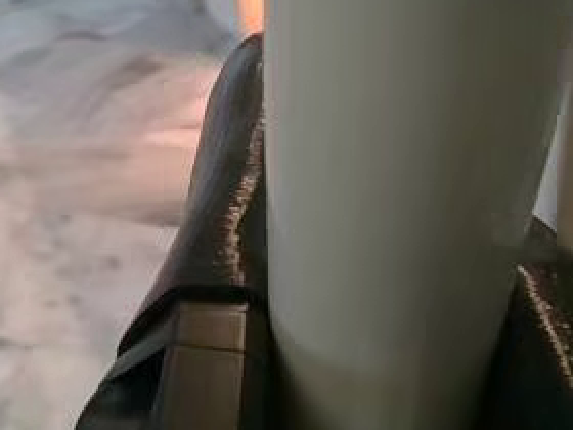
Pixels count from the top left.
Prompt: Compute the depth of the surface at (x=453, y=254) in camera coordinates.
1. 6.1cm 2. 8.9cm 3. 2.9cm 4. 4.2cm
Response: 1.

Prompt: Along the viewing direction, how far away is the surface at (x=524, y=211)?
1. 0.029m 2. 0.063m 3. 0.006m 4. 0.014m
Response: 2.

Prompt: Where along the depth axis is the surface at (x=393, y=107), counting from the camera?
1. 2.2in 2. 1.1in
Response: 1.

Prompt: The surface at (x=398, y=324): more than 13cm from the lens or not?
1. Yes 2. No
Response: 2.

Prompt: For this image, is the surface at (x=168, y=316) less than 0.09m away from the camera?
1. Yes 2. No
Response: 1.

